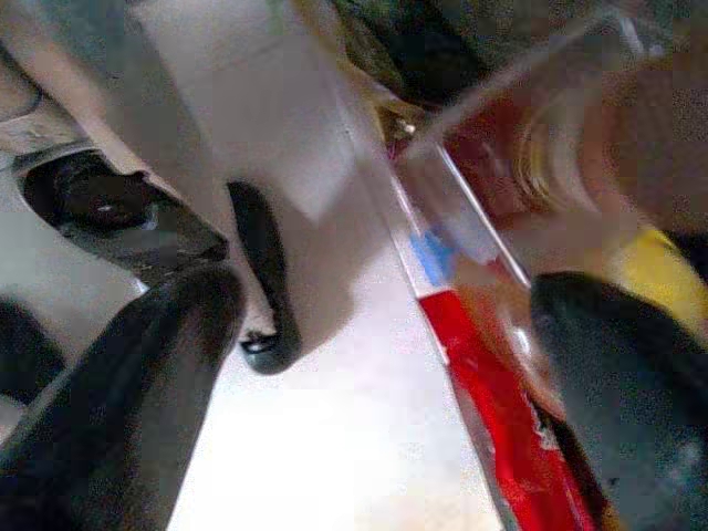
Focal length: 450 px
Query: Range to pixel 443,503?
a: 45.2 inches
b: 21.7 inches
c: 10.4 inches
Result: b
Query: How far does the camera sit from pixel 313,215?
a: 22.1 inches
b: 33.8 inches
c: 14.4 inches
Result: a
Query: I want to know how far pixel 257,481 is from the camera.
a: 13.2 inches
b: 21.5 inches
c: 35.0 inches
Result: b
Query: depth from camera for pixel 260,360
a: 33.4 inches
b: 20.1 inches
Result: b
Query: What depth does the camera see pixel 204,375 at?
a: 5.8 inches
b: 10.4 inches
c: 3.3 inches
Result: c
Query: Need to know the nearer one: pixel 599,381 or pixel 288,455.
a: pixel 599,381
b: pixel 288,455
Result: a
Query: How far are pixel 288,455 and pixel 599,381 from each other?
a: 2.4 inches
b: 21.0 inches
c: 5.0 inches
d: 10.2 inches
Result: b
